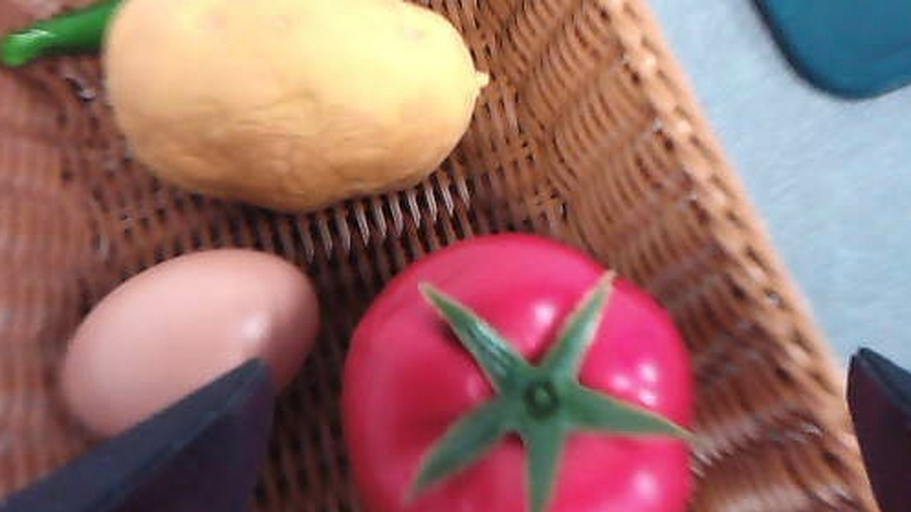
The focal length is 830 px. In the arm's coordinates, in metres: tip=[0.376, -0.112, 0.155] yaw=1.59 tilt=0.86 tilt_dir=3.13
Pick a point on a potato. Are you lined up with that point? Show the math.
Potato: pixel (285, 83)
Going straight down, the gripper lands at: (561, 441)
Offset right in the image ≈ -0.067 m
Offset up in the image ≈ 0.086 m
Image right, in the arm's axes = (cos(yaw), sin(yaw)) = (cos(1.59), sin(1.59)) = (-0.019, 1.000)
Image up, in the arm's axes = (-sin(yaw), cos(yaw)) = (-1.000, -0.019)
Move = offset right · image right + offset up · image up = -0.067 · (-0.019, 1.000) + 0.086 · (-1.000, -0.019) = (-0.085, -0.069) m
New position = tip + move = (0.376, -0.112) + (-0.085, -0.069) = (0.291, -0.181) m
Distance to move = √((-0.085)² + (-0.069)²) = 0.109 m
Lined up (within 0.02 m)? 0.109 ≥ 0.02, so no
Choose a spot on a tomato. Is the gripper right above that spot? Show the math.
Tomato: pixel (523, 421)
Going straight down, the gripper lands at: (561, 441)
Offset right in the image ≈ -0.007 m
Offset up in the image ≈ 0.004 m
Image right, in the arm's axes = (cos(yaw), sin(yaw)) = (cos(1.59), sin(1.59)) = (-0.019, 1.000)
Image up, in the arm's axes = (-sin(yaw), cos(yaw)) = (-1.000, -0.019)
Move = offset right · image right + offset up · image up = -0.007 · (-0.019, 1.000) + 0.004 · (-1.000, -0.019) = (-0.004, -0.007) m
New position = tip + move = (0.376, -0.112) + (-0.004, -0.007) = (0.372, -0.119) m
Distance to move = √((-0.004)² + (-0.007)²) = 0.008 m
Lined up (within 0.02 m)? 0.008 < 0.02, so yes
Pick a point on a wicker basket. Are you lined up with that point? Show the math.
Wicker basket: pixel (688, 213)
Going straight down, the gripper lands at: (561, 441)
Offset right in the image ≈ 0.034 m
Offset up in the image ≈ 0.061 m
Image right, in the arm's axes = (cos(yaw), sin(yaw)) = (cos(1.59), sin(1.59)) = (-0.019, 1.000)
Image up, in the arm's axes = (-sin(yaw), cos(yaw)) = (-1.000, -0.019)
Move = offset right · image right + offset up · image up = 0.034 · (-0.019, 1.000) + 0.061 · (-1.000, -0.019) = (-0.062, 0.033) m
New position = tip + move = (0.376, -0.112) + (-0.062, 0.033) = (0.314, -0.079) m
Distance to move = √((-0.062)² + 0.033²) = 0.070 m
Lined up (within 0.02 m)? 0.070 ≥ 0.02, so no
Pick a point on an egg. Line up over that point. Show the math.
Egg: pixel (189, 334)
Going straight down, the gripper lands at: (561, 441)
Offset right in the image ≈ -0.087 m
Offset up in the image ≈ 0.030 m
Image right, in the arm's axes = (cos(yaw), sin(yaw)) = (cos(1.59), sin(1.59)) = (-0.019, 1.000)
Image up, in the arm's axes = (-sin(yaw), cos(yaw)) = (-1.000, -0.019)
Move = offset right · image right + offset up · image up = -0.087 · (-0.019, 1.000) + 0.030 · (-1.000, -0.019) = (-0.028, -0.088) m
New position = tip + move = (0.376, -0.112) + (-0.028, -0.088) = (0.348, -0.200) m
Distance to move = √((-0.028)² + (-0.088)²) = 0.092 m
Lined up to begin with (within 0.02 m)? 0.092 ≥ 0.02, so no
